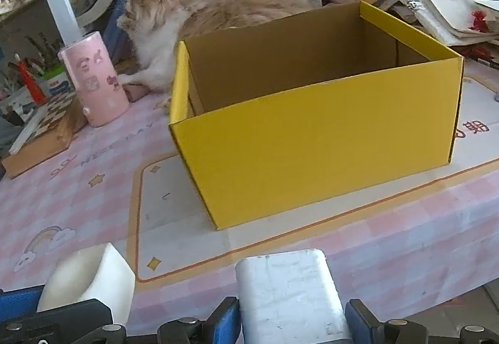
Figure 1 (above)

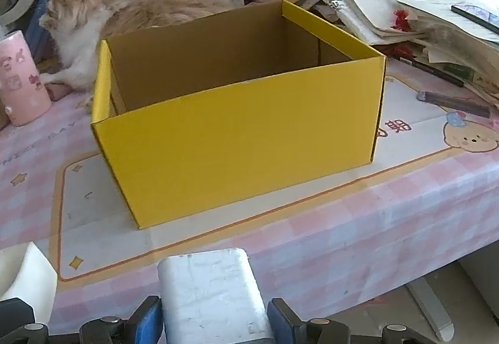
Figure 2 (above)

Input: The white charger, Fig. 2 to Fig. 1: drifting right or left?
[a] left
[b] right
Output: b
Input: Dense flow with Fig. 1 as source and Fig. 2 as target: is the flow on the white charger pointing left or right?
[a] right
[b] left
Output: b
